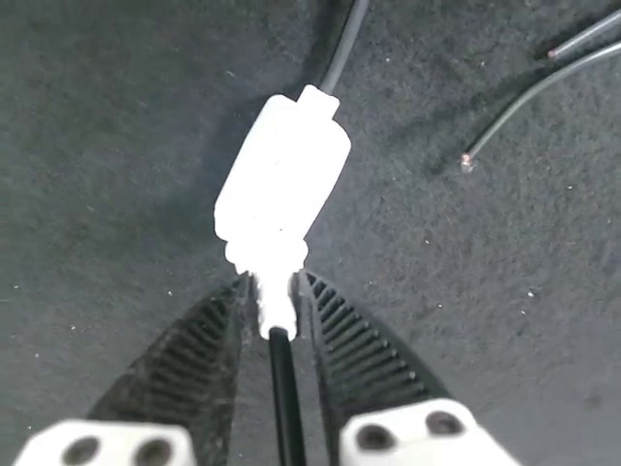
1. what depth is the spot at pixel x=362, y=227 at
Report lengths in centimetres.
I'd say 17.4 cm.
2. Which is at a greater distance from the camera, the spot at pixel x=279, y=398 or the spot at pixel x=451, y=161?
the spot at pixel x=451, y=161
3. Does the spot at pixel x=525, y=291 appear closer to the camera than the spot at pixel x=100, y=231 in this picture?
nope
4. Determine whether the spot at pixel x=76, y=260 or the spot at pixel x=123, y=110 is closer to the camera.
Should be the spot at pixel x=123, y=110.
5. How much is the distance from the spot at pixel x=100, y=231 to the spot at pixel x=525, y=291? Report lengths in centimetres.
Close to 18.4 cm.
6. distance the spot at pixel x=279, y=398 and the spot at pixel x=451, y=161
Report lengths in centimetres.
About 10.8 cm, straight-line.
7. distance from the spot at pixel x=123, y=110 to the spot at pixel x=76, y=260? Report lengths in centimetres.
Straight line: 6.0 cm.
